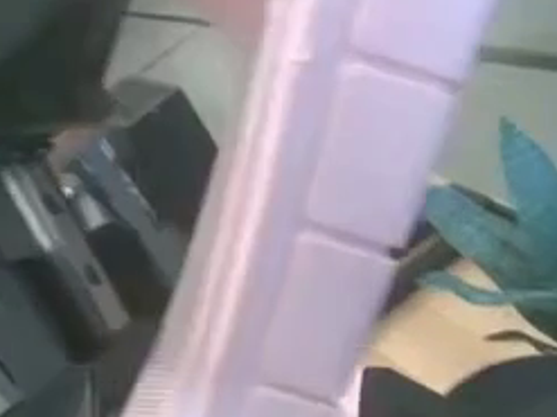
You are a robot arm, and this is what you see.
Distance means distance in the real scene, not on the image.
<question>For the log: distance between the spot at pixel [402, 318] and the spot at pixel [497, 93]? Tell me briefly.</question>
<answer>Approximately 2263 millimetres.</answer>
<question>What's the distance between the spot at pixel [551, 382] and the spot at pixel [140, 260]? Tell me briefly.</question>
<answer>Around 216 millimetres, point to point.</answer>
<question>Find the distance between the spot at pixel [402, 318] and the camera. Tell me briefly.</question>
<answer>About 710 millimetres from the camera.</answer>
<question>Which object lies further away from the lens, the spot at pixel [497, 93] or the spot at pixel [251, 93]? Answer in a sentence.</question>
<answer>The spot at pixel [497, 93] is farther.</answer>
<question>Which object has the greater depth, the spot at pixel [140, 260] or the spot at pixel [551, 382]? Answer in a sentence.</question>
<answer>I think the spot at pixel [551, 382].</answer>
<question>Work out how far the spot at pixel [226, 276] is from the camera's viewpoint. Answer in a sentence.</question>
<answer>I'd say 113 millimetres.</answer>
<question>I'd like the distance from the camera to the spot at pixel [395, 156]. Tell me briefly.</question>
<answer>Roughly 114 millimetres from the viewpoint.</answer>
